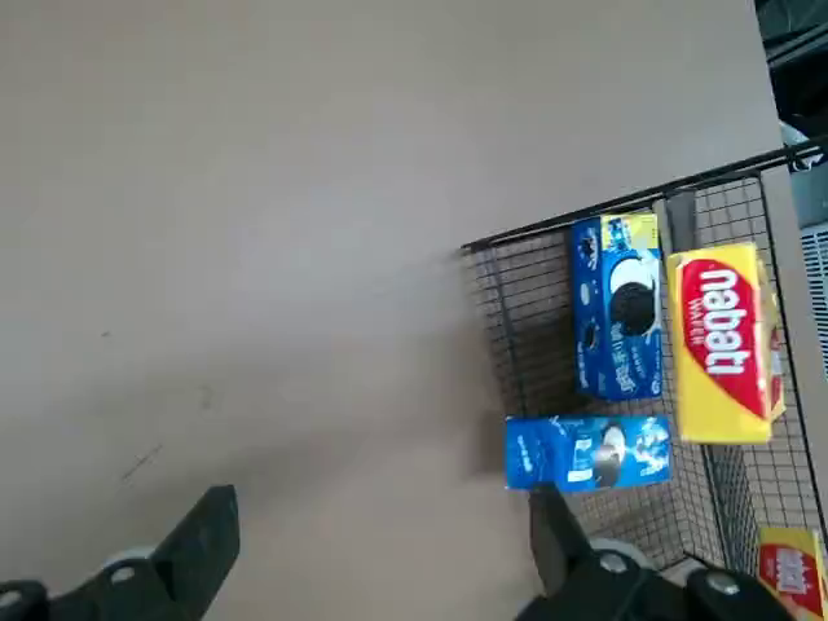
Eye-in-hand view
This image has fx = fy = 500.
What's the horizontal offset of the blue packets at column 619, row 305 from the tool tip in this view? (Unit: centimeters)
19.5 cm right.
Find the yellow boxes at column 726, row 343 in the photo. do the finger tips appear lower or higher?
Lower.
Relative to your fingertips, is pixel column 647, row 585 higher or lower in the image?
Lower.
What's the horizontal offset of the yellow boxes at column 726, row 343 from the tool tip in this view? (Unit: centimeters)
14.9 cm right.
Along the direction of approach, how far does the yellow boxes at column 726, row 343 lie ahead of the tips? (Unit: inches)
About 3.0 in.
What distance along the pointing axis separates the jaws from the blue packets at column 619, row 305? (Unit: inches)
About 12.3 in.
